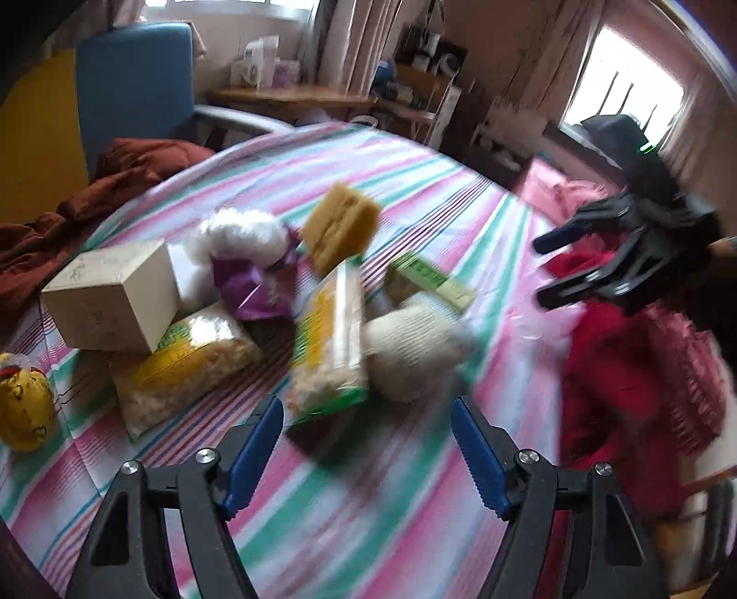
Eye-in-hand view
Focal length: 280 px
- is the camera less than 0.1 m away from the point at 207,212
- No.
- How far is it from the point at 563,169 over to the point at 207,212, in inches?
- 123.7 in.
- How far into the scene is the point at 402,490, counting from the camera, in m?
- 0.141 m.
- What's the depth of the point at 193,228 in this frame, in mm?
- 232 mm.
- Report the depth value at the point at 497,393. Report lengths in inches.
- 7.8 in.
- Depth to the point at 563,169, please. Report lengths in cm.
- 203.1 cm.
